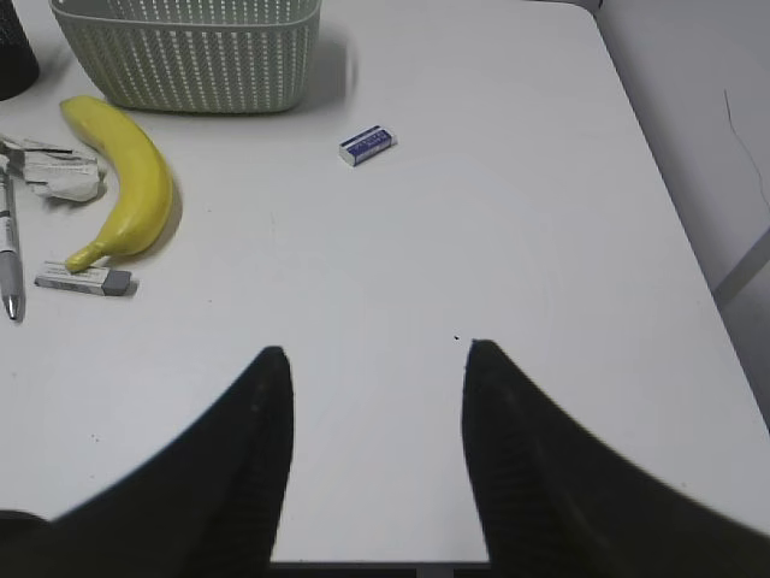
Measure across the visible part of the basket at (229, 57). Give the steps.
Physical size: about 18.2 cm
Edges: (76, 56), (311, 56)
Size in pixels = 311 - 76 = 235 px
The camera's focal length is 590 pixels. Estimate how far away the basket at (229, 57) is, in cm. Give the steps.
Distance = focal length * physical size / size in pixels = 590 * 18.2 / 235 = 45.7 cm
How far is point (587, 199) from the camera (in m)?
0.475
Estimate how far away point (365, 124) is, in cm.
51.5
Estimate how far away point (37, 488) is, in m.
0.314
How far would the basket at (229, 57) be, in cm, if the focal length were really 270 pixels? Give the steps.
Distance = focal length * physical size / size in pixels = 270 * 18.2 / 235 = 20.9 cm
